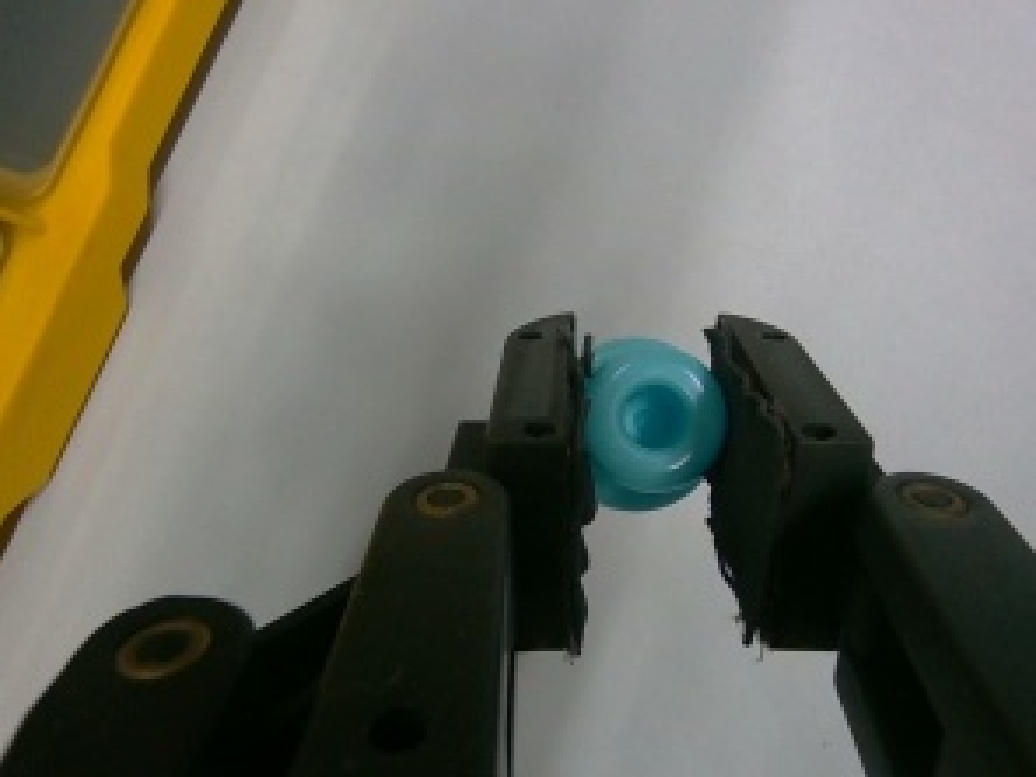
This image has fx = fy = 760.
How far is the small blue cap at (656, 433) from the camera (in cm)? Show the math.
Physical span ≈ 2.1 cm
Edge pixels: (656, 341), (656, 509)
Span in pixels = 509 - 341 = 168 px
Depth = focal length * physical span / span in pixels = 760 * 2.1 / 168 = 9.5 cm
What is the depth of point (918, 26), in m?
0.18
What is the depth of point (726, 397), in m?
0.10
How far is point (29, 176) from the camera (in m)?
0.16
